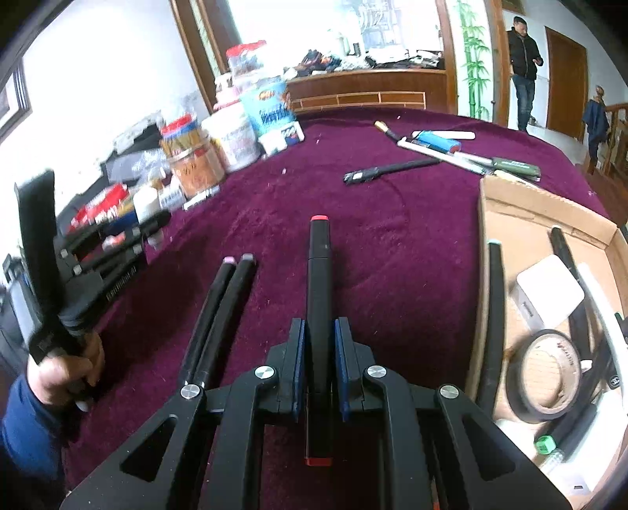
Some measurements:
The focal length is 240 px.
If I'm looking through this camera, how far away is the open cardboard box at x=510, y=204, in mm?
roughly 181 mm
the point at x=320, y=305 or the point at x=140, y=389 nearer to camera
the point at x=320, y=305
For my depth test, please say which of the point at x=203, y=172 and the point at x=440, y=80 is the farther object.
the point at x=440, y=80
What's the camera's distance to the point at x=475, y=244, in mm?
roughly 179 mm
